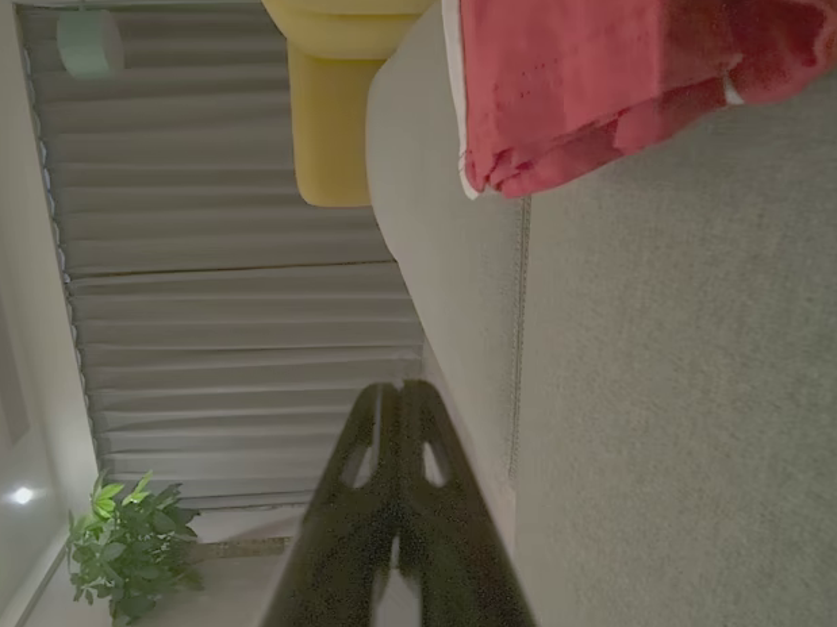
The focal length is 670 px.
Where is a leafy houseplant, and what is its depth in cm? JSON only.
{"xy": [129, 537], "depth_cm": 335.8}
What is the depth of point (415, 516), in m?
0.076
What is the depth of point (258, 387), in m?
4.016
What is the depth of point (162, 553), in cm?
344.4
